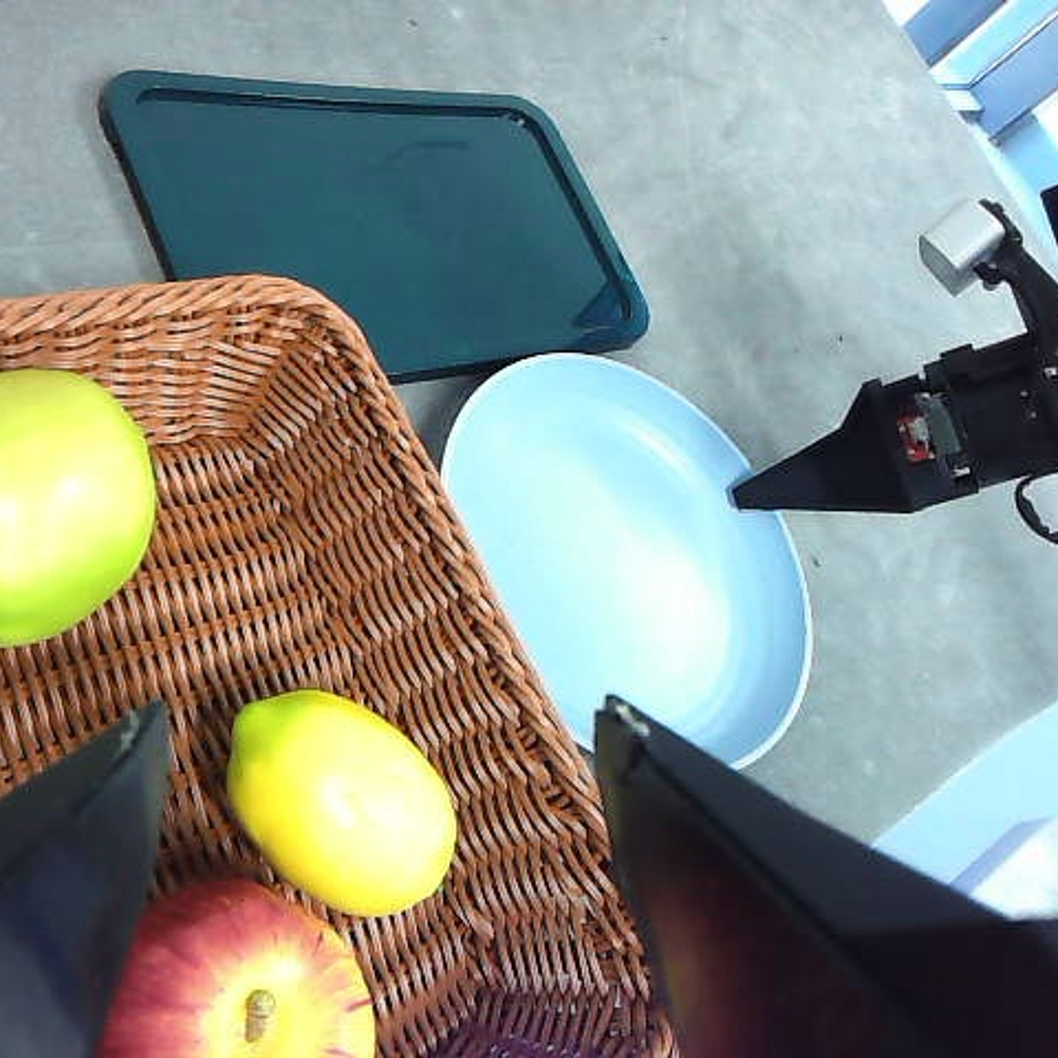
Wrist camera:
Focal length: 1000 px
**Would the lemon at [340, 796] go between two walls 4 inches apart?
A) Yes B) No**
A)

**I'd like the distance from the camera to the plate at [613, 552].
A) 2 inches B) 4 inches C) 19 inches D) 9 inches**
C)

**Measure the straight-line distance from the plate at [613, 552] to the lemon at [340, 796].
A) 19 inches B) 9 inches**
B)

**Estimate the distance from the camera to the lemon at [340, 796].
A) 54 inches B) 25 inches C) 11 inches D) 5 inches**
C)

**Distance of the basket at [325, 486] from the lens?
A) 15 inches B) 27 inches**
A)

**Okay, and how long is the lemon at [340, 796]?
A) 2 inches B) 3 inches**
B)

